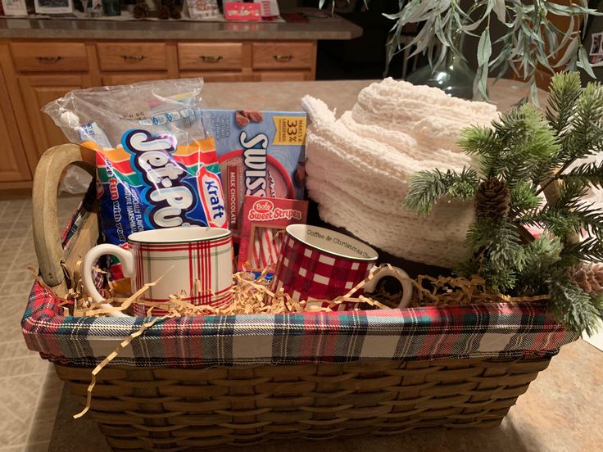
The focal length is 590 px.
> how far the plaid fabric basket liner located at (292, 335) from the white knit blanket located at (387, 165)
193 millimetres
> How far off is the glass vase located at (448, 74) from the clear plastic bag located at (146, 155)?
448 millimetres
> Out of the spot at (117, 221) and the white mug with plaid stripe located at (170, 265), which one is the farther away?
the spot at (117, 221)
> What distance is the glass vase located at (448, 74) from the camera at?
834 millimetres
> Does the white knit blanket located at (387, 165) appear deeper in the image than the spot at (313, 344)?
yes
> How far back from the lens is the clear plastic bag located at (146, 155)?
638 millimetres
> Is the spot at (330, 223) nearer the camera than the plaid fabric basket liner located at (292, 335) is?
no
